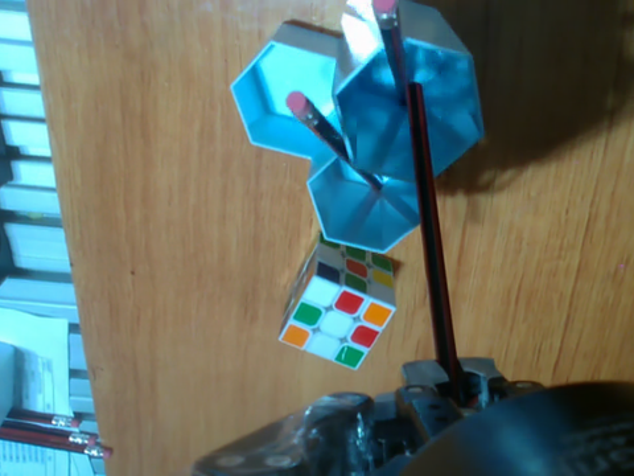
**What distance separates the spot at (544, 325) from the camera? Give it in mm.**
424 mm

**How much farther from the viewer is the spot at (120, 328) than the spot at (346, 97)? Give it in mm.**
200 mm

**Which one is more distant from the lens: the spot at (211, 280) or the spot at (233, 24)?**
the spot at (211, 280)

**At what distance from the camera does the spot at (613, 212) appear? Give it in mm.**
377 mm

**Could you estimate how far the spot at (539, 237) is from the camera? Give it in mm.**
389 mm

